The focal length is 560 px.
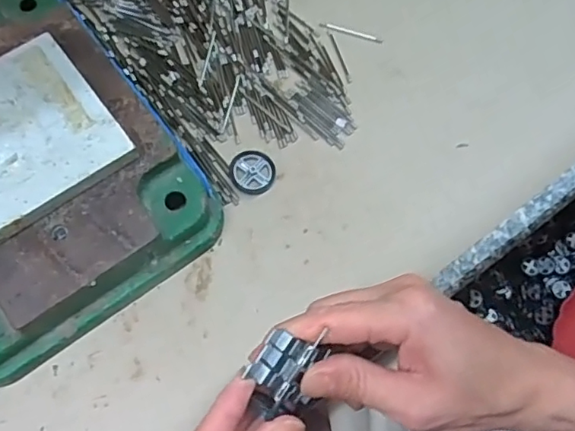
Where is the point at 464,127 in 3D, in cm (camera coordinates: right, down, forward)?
(11.2, -5.6, 36.2)

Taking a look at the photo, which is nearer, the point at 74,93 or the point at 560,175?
the point at 74,93

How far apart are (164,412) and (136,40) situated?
240 mm

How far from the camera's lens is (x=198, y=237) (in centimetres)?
31.2

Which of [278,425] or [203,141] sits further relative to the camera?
[203,141]

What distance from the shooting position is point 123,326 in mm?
304

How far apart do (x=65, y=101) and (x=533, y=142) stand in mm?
280

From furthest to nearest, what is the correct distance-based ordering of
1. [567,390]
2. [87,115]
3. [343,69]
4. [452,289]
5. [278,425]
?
[343,69] > [452,289] > [87,115] > [567,390] > [278,425]

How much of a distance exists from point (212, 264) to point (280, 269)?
39 millimetres

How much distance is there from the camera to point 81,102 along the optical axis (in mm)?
295

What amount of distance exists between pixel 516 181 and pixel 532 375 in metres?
0.133

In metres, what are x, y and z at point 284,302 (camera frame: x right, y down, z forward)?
(-0.002, 0.049, 0.314)

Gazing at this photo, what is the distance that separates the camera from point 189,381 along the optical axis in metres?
0.295

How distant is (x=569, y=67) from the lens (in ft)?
1.241

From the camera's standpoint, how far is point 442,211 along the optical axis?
0.343m

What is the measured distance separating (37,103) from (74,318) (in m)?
0.117

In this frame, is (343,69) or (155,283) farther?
(343,69)

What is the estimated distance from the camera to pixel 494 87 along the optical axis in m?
0.370

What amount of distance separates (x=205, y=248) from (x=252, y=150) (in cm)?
7.2

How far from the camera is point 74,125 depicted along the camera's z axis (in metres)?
0.290

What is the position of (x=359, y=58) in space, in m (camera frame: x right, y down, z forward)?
(0.048, -0.106, 0.381)

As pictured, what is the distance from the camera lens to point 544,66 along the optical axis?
379 mm

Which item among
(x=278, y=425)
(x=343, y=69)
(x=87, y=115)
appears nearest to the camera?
(x=278, y=425)
